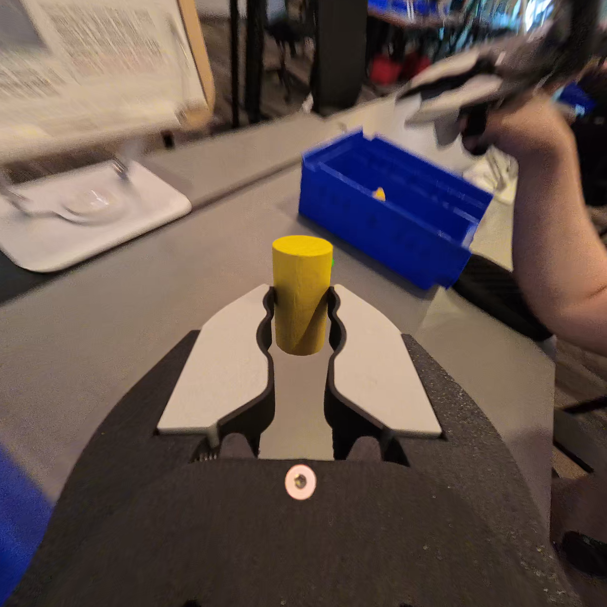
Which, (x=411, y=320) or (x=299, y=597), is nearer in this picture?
(x=299, y=597)

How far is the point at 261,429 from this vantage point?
0.245ft

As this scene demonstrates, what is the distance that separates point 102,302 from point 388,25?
194.77 inches

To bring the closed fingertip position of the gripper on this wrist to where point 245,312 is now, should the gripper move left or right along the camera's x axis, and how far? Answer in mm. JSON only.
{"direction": "left", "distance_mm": 23}

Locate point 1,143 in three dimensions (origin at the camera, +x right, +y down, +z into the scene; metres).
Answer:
(-0.238, -0.126, 0.200)

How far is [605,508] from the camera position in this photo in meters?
0.28

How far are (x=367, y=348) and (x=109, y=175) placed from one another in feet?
1.68

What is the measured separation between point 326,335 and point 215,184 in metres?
0.35

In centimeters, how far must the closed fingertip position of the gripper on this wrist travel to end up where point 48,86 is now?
29.1

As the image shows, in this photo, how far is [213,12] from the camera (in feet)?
13.11

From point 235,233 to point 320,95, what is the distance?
1.11 metres

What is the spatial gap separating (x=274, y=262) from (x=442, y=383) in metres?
0.08

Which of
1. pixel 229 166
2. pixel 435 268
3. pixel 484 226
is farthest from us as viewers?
pixel 484 226

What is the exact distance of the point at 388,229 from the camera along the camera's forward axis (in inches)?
14.87

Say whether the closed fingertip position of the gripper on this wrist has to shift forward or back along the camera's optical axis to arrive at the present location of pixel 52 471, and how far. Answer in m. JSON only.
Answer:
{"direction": "forward", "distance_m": 0.058}

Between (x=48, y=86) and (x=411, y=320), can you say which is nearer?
(x=48, y=86)

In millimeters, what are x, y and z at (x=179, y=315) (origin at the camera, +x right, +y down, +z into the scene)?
(-147, 14, 302)

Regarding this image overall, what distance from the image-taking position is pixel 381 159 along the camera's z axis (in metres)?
0.51

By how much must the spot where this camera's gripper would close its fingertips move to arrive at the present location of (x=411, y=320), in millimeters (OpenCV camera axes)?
(160, 32, 231)

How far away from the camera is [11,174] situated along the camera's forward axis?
1.36m

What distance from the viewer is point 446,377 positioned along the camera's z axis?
0.254ft

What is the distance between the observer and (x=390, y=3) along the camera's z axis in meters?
3.09

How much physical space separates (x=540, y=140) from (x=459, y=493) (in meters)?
0.43

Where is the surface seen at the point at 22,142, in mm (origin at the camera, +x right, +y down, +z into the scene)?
(-230, -132, 209)

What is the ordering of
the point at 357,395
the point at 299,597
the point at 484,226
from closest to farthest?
the point at 299,597, the point at 357,395, the point at 484,226

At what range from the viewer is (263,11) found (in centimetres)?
65.6

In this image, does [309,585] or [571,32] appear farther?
[571,32]
